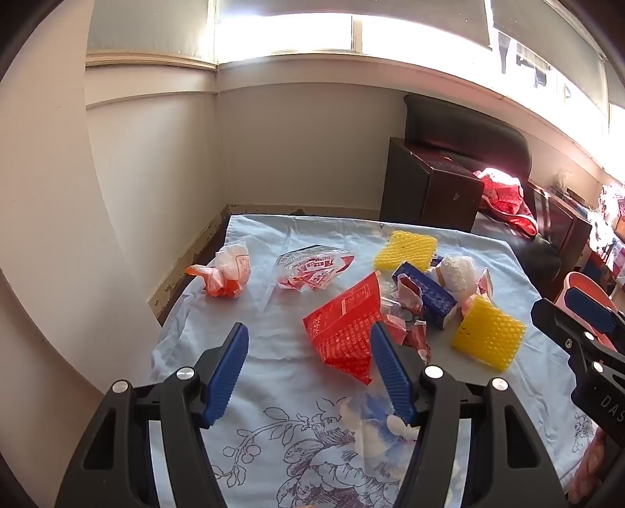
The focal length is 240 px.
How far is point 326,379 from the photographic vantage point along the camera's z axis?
19.2 centimetres

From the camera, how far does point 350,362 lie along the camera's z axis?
6.64 inches

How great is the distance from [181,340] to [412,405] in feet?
0.64

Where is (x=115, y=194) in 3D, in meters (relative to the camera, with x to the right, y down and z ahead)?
(-0.616, -0.221, 0.550)

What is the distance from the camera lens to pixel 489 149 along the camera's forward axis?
85.6cm

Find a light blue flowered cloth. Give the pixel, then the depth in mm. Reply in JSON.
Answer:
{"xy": [274, 375], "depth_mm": 193}

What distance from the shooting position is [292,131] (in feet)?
3.73

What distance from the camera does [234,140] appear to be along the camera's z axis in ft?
3.85

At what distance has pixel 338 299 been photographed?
207 mm

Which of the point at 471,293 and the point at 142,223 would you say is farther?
the point at 142,223

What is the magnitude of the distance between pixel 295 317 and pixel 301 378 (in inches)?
2.80

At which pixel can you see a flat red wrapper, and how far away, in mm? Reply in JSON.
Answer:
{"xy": [347, 332], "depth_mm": 175}

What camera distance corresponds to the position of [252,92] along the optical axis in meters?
0.99

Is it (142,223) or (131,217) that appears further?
(142,223)

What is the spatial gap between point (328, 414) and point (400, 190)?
3.011ft

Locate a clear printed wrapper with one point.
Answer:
(313, 268)

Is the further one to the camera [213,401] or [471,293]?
[471,293]

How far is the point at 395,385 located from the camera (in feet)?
0.26

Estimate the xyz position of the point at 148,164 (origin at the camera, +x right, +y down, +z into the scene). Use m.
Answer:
(-0.597, -0.370, 0.686)

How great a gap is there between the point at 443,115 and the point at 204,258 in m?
1.38
